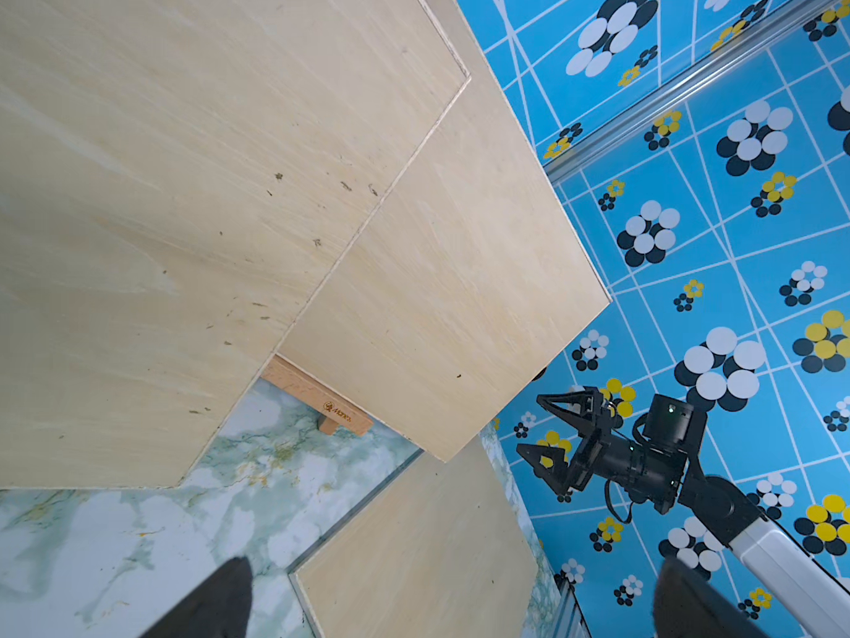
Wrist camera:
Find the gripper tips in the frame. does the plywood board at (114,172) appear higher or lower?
higher
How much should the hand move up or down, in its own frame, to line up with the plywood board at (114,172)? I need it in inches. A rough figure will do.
up by 3in
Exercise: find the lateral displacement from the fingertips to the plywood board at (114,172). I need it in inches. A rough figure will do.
left by 5in
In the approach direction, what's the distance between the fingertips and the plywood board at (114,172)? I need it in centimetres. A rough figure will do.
11cm
